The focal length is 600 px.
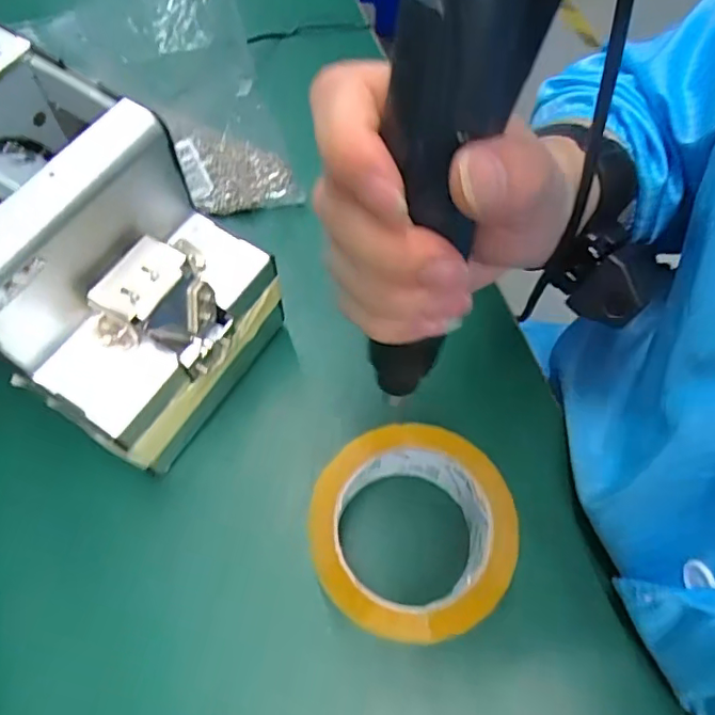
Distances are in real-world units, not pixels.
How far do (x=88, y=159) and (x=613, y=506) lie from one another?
30.1cm

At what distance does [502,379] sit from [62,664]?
0.298m

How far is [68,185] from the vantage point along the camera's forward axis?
10.45 inches

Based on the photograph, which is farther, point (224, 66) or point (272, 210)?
point (272, 210)

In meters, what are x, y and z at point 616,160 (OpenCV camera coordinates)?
(0.126, -0.096, 0.295)

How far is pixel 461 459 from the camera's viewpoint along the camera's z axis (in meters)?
0.318

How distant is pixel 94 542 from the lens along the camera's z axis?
0.339 meters

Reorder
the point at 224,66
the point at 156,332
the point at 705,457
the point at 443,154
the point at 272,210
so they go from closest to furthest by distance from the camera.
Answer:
the point at 443,154 → the point at 705,457 → the point at 156,332 → the point at 224,66 → the point at 272,210

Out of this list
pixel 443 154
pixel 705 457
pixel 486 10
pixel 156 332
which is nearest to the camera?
pixel 486 10

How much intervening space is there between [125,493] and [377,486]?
14.5cm

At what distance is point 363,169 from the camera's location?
17.2 cm

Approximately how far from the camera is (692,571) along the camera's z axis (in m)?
0.280

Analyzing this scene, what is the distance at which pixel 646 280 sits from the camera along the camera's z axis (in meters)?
0.307

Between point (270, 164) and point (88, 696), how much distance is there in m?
0.354

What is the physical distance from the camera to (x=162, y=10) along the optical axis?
33.9cm

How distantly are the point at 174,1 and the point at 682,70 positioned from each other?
0.898 feet

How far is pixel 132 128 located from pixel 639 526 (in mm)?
307

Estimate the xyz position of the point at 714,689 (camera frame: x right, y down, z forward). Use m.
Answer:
(0.160, 0.149, 0.270)

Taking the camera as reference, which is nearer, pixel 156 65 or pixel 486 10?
pixel 486 10

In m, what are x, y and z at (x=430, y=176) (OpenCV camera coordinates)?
(0.021, -0.053, 0.177)

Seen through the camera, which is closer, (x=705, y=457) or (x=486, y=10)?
(x=486, y=10)

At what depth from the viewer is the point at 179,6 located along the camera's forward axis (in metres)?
0.334

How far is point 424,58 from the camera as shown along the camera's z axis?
15.8cm
